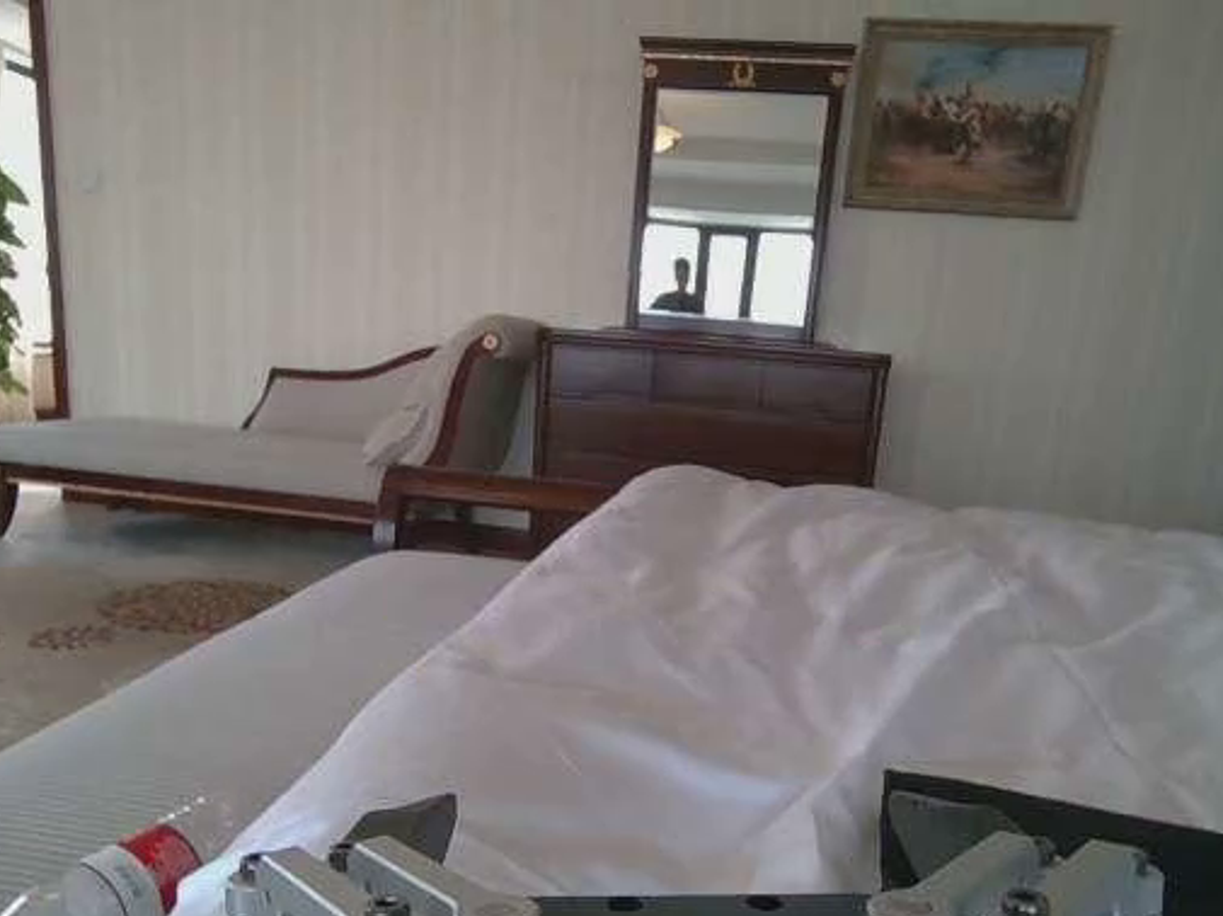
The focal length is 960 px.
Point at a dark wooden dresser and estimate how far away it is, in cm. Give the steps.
Position in the image: (633, 401)
Endpoints: (539, 403), (881, 417)
Apparent size = √((881 - 539)² + (417 - 403)²) = 342 px
Actual size ≈ 112.6 cm
Distance from the camera = focal length · actual size / apparent size = 960 · 112.6 / 342 = 316.1 cm
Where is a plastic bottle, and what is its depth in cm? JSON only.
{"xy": [105, 909], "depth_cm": 56.4}
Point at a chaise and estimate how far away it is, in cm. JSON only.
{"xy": [311, 454], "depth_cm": 331.2}
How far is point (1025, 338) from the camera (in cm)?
341.6
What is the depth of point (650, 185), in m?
3.422
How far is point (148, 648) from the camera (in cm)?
239.5
